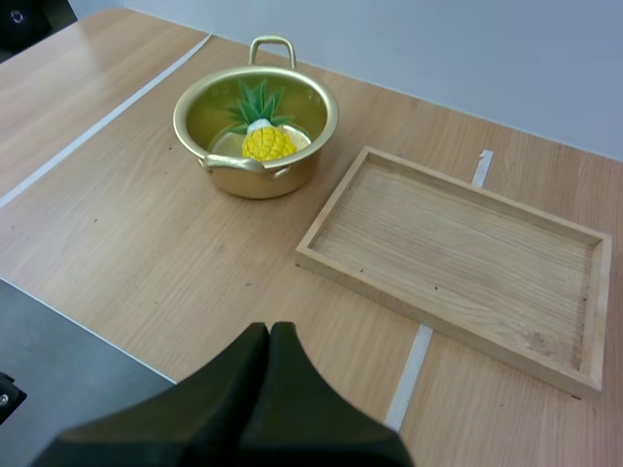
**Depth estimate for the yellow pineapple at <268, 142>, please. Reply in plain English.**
It's roughly 37.9 centimeters from the lens.

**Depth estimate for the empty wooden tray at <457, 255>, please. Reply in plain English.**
It's roughly 36.5 centimeters from the lens.

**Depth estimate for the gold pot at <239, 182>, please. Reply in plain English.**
It's roughly 37.4 centimeters from the lens.

